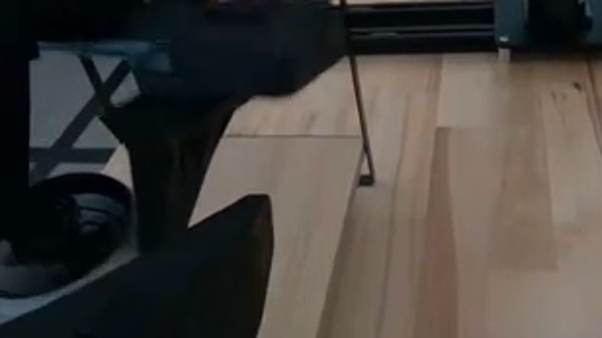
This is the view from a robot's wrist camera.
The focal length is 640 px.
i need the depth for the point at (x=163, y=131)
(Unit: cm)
Depth: 18.1 centimeters.
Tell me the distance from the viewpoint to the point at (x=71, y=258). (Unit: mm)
The camera is 221 millimeters from the point at (x=71, y=258).
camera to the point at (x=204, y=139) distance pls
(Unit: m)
Looks like 0.212 meters.
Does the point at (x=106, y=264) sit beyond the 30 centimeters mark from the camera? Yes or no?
no
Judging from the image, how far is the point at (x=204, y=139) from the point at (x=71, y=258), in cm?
I get 5.8 centimeters.
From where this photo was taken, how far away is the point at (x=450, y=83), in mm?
577 millimeters from the camera.
